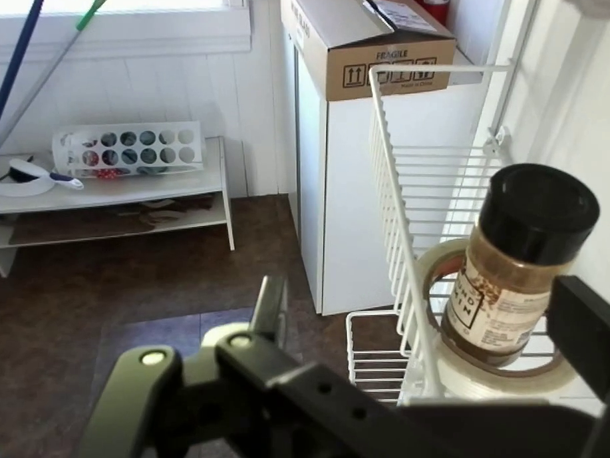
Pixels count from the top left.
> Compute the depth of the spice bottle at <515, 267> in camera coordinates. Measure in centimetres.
It's 19.2 centimetres away.
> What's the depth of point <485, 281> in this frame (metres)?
Its depth is about 0.206 metres.
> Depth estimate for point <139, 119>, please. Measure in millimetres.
Point <139, 119> sits about 1592 millimetres away.
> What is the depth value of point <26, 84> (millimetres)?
1468 millimetres from the camera.
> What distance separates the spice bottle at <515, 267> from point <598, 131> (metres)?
That's roughly 0.170 metres.
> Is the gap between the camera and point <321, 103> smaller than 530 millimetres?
nope
